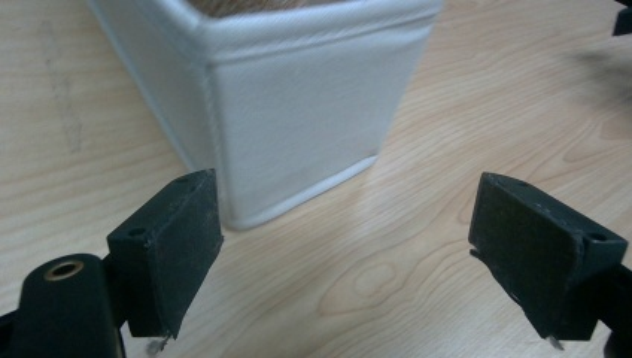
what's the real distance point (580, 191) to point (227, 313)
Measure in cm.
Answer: Straight line: 23.7 cm.
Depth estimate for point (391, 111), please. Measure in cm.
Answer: It's roughly 16.6 cm from the lens.
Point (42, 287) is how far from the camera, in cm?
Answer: I'd say 5.7 cm.
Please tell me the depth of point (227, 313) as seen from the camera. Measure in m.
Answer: About 0.137 m from the camera.
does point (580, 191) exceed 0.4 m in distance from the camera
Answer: No.
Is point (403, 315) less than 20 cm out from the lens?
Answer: Yes.
